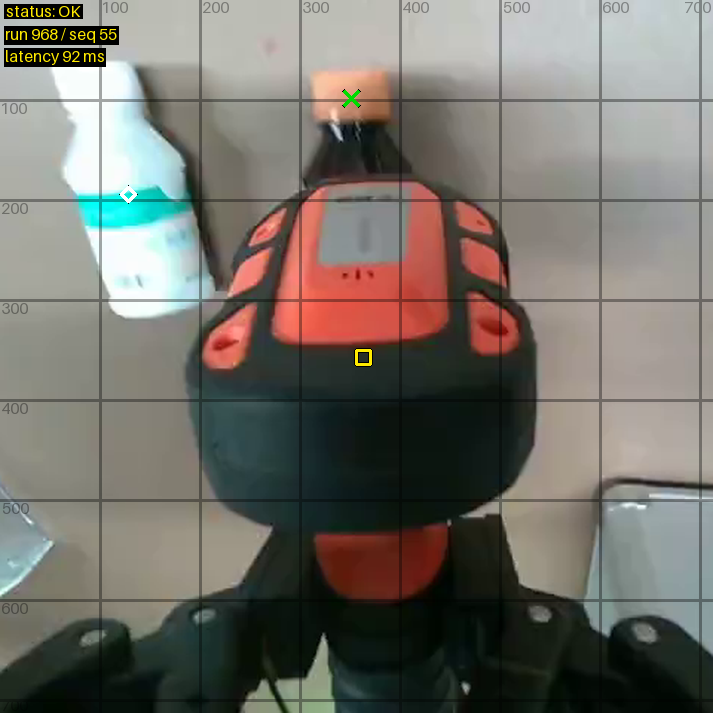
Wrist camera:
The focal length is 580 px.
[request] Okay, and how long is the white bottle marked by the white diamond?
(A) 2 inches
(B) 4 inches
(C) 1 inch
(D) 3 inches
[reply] B
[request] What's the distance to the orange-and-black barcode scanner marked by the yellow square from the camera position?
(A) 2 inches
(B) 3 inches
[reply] B
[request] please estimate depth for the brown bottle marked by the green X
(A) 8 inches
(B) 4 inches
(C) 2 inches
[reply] A
